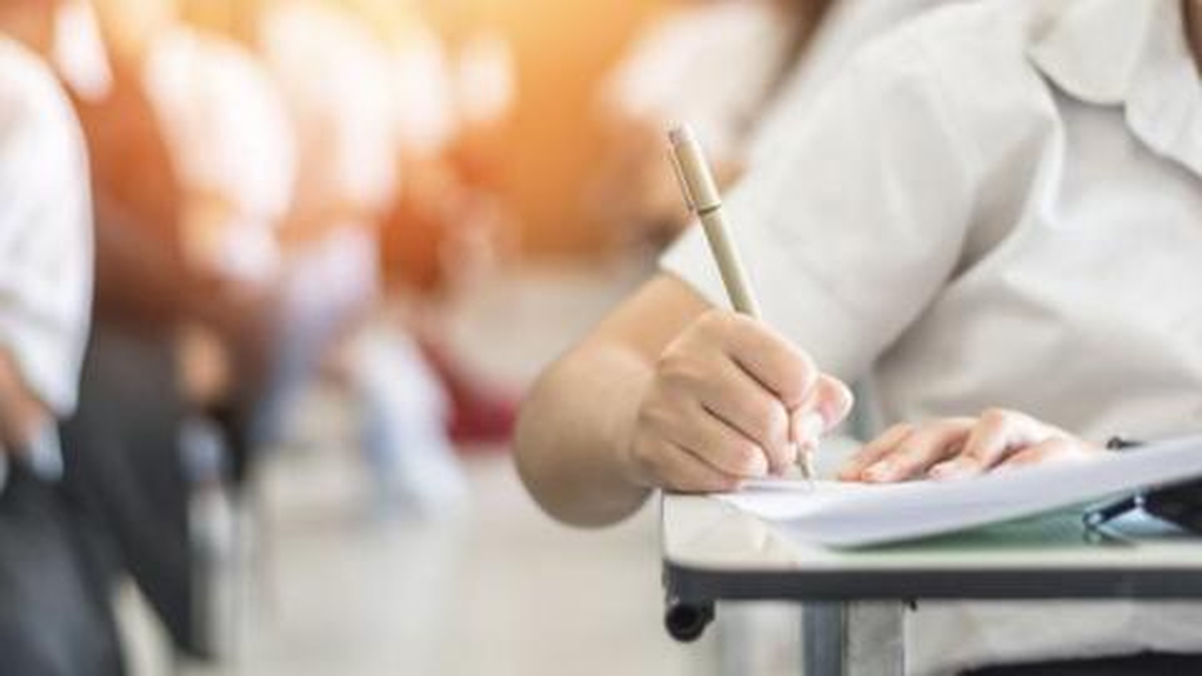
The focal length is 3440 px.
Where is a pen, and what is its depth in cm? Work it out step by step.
Pixel: (717, 234)
Edges: (677, 128), (812, 481)
Apparent span = √((812 - 677)² + (481 - 128)²) = 378 px
Real span ≈ 13.3 cm
Distance from the camera = focal length · real span / apparent span = 3440 · 13.3 / 378 = 121.0 cm
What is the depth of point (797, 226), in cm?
138.9
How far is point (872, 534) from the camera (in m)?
1.067
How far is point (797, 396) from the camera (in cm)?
117.5
